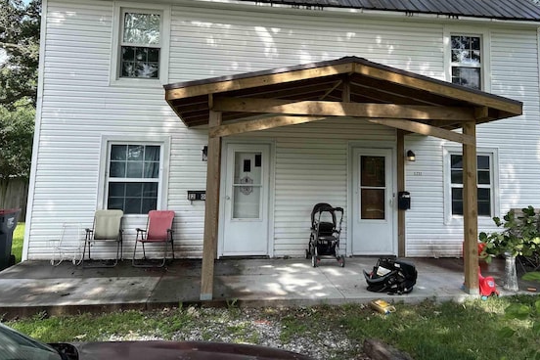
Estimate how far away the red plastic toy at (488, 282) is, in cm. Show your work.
Endpoints: (481, 271), (481, 296)
Physical size ≈ 34.6 cm
Size in pixels = 296 − 271 = 25 px
Focal length ≈ 390 px
Distance from the camera = focal length × physical size ÷ size in pixels = 390 × 34.6 ÷ 25 = 539.8 cm
